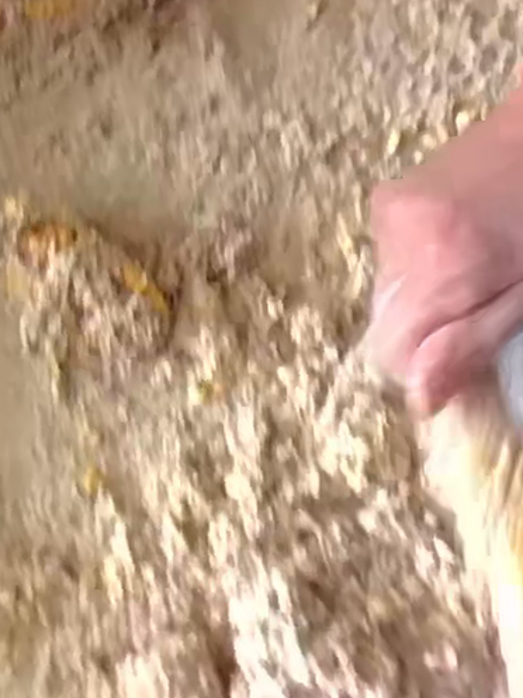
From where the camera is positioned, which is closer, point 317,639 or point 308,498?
point 317,639

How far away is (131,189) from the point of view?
500 mm

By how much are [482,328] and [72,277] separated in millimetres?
216

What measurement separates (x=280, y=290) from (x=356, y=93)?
5.38 inches

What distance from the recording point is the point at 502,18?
541 millimetres

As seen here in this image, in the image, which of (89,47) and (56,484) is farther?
(89,47)

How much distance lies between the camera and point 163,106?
0.512 m

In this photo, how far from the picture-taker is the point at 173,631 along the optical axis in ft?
1.394

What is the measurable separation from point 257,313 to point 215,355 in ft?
0.111

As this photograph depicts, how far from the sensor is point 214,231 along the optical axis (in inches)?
18.51

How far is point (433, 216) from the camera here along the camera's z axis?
30.1 centimetres

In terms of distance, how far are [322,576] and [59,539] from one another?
0.412 ft

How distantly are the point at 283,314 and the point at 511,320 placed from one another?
0.186m

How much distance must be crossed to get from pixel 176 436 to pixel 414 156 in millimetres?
205

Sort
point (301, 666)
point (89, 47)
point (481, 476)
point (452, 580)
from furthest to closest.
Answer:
point (89, 47) > point (452, 580) > point (301, 666) > point (481, 476)

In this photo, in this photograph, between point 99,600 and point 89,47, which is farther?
point 89,47

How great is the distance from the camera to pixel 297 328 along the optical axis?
47.7cm

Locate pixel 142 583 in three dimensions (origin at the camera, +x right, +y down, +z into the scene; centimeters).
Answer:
(-5.6, 10.8, 43.3)

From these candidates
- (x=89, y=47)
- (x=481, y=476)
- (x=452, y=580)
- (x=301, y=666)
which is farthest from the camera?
(x=89, y=47)

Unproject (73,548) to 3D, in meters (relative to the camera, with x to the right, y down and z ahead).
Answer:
(-0.091, 0.095, 0.443)

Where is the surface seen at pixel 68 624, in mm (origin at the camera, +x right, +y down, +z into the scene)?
(-92, 129, 437)

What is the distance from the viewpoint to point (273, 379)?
0.471 metres

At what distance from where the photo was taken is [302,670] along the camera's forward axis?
0.390 meters
